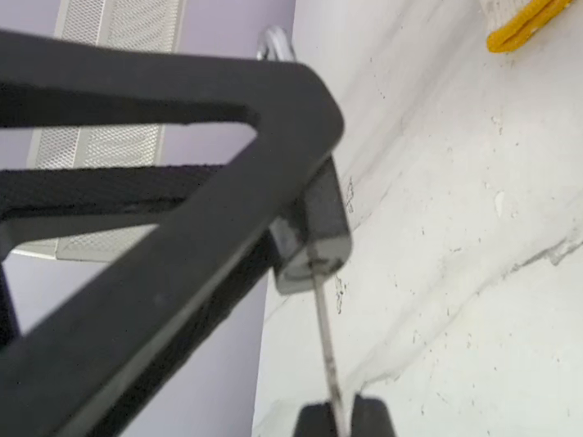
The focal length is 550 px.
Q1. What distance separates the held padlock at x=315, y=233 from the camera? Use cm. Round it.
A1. About 10 cm

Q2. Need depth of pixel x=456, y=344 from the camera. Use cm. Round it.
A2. About 27 cm

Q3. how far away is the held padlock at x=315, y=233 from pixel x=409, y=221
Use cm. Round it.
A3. About 24 cm

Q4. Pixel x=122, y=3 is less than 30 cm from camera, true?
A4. No

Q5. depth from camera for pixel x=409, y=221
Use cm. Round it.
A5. About 32 cm

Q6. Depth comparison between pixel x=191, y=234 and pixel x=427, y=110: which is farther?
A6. Pixel x=427, y=110

